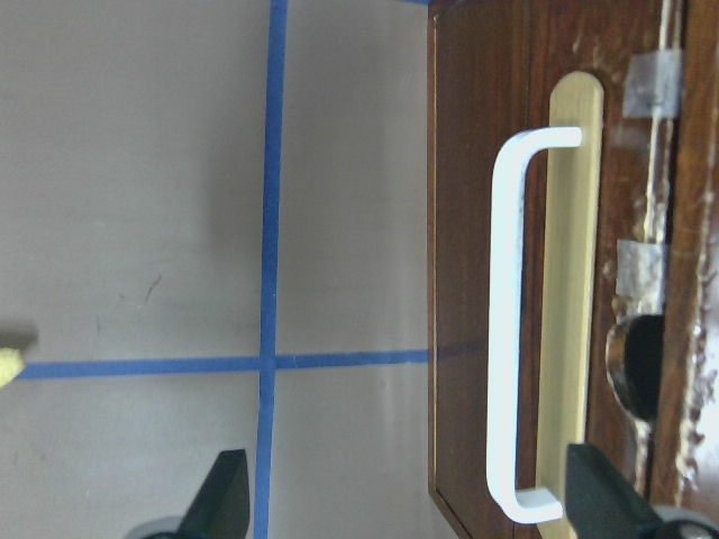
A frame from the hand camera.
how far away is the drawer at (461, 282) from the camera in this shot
12.5 inches
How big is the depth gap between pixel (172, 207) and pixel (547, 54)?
3.4 inches
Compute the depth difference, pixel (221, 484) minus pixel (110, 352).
-7.4 inches
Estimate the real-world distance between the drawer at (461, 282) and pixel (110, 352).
8.5 inches
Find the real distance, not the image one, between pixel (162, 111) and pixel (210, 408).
7.2 inches
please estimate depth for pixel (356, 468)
14.6 inches
